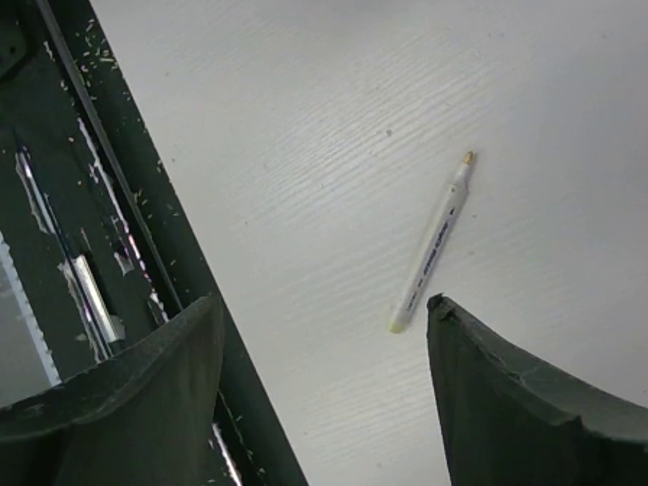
> depth check: pixel (463, 399) vs pixel (398, 333), which is farther
Pixel (398, 333)
> What depth would a depth sensor at the camera report for pixel (35, 408)?
Around 7.9 centimeters
> Between pixel (495, 298) and pixel (73, 478), which is nearer the lens?
Pixel (73, 478)
> Looking at this photo, what's the depth of pixel (35, 300)?
Around 44.1 centimeters
> Camera distance of the uncapped white marker at (433, 243)?
Around 31.7 centimeters
